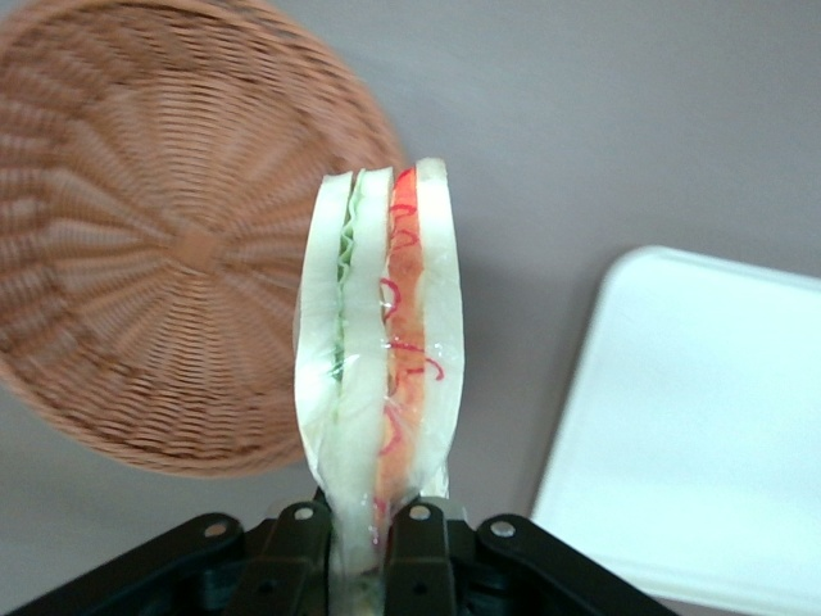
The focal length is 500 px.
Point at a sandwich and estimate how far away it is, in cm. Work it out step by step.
Pixel: (381, 374)
Endpoints: (295, 387), (461, 387)
Size in the image = 461 − 295 = 166 px
Actual size ≈ 4.9 cm
Depth = focal length × actual size ÷ size in the image = 500 × 4.9 ÷ 166 = 14.8 cm
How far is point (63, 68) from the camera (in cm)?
28.4
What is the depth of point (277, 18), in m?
0.252
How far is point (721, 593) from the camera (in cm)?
40.3
